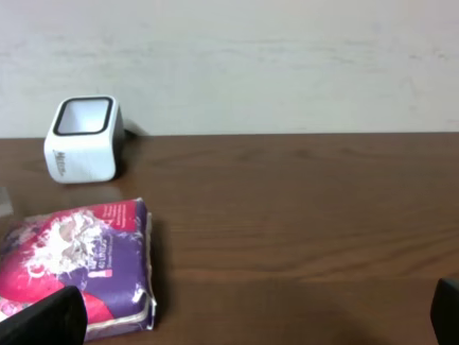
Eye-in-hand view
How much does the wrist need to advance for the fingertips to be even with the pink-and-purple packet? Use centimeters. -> Roughly 15.4 cm.
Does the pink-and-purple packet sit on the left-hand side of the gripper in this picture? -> Yes.
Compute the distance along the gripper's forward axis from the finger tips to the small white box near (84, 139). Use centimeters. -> Roughly 36.1 cm.
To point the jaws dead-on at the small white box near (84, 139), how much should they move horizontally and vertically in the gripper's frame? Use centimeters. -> 22.2 cm to the left; 5.5 cm down.
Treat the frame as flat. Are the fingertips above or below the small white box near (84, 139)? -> Below.
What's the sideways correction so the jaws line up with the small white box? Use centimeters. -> 22.2 cm to the left.
